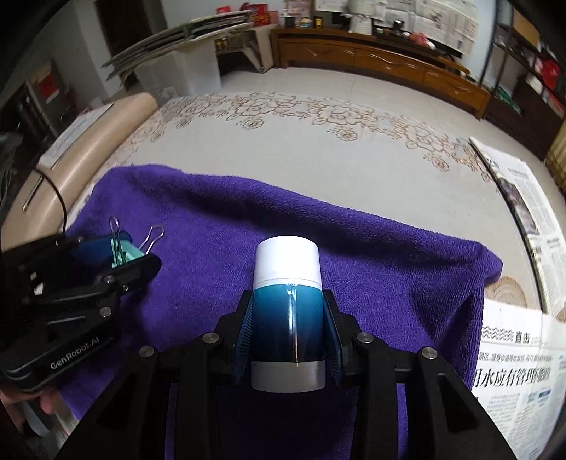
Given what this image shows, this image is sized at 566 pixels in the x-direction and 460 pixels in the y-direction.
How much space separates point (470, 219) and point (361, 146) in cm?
13.3

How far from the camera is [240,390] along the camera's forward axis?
0.101 meters

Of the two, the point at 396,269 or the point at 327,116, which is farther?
the point at 327,116

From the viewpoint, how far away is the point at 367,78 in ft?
4.136

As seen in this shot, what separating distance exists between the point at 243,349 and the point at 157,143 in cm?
28.7

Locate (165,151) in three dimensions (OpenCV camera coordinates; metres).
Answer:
(-0.151, -0.112, 0.224)

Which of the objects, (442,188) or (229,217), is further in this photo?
(442,188)

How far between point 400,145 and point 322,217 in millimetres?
164

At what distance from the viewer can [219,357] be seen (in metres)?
0.074

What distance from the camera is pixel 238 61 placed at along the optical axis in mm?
1410

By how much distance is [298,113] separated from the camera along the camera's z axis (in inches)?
9.37

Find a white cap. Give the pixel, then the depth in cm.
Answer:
[287, 260], 10.3 cm

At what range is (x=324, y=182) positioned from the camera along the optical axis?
178mm

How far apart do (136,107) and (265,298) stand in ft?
1.350

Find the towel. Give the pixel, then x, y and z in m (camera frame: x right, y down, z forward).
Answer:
(354, 255), at (0.041, 0.008, 0.130)

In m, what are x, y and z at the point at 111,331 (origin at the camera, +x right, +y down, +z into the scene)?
(-0.081, 0.041, 0.070)

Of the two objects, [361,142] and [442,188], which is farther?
[361,142]

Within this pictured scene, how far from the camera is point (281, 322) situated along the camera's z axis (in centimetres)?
9.3

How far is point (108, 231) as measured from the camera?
6.30 inches
